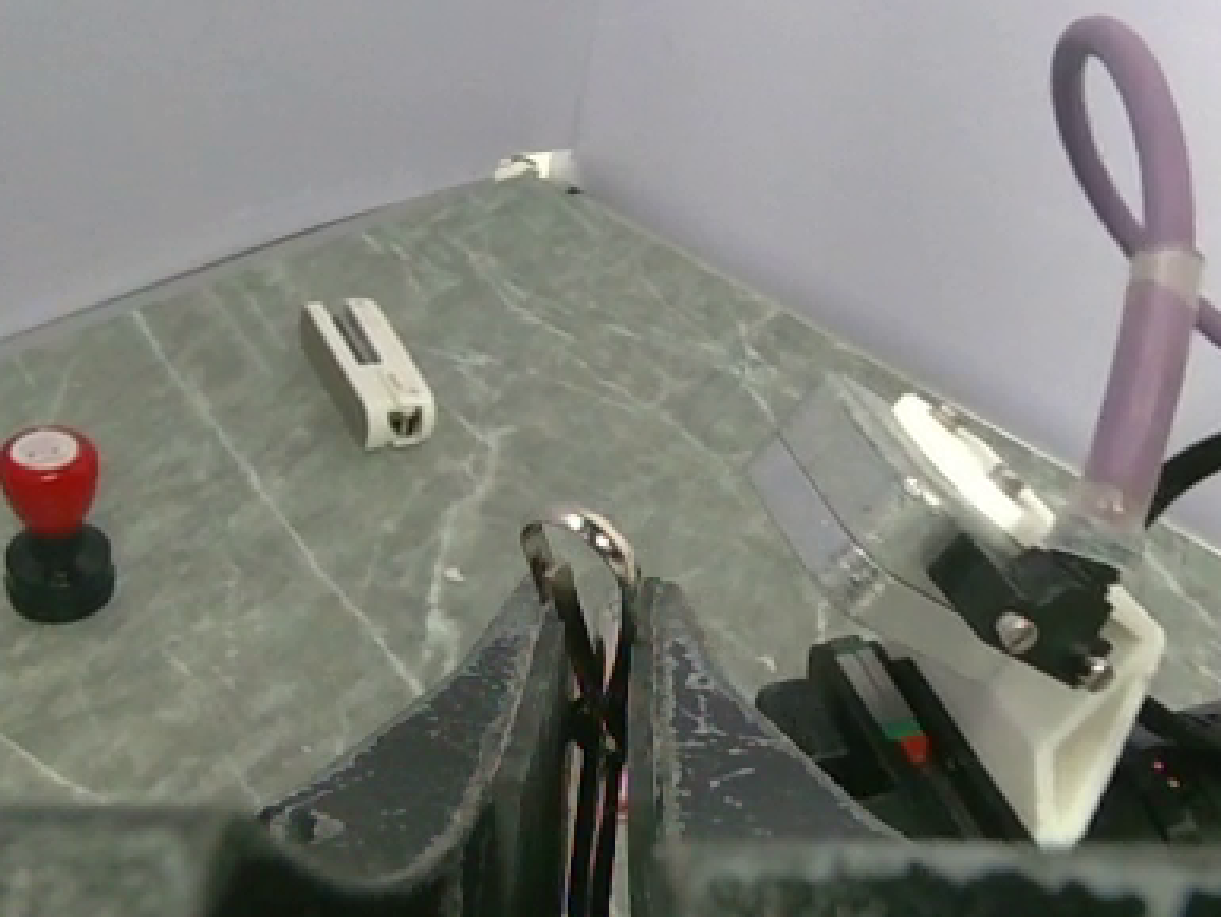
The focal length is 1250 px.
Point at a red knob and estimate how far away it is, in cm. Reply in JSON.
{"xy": [49, 468], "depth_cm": 45.7}
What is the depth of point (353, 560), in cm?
55.8
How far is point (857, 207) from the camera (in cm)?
82.4
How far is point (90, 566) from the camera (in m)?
0.496
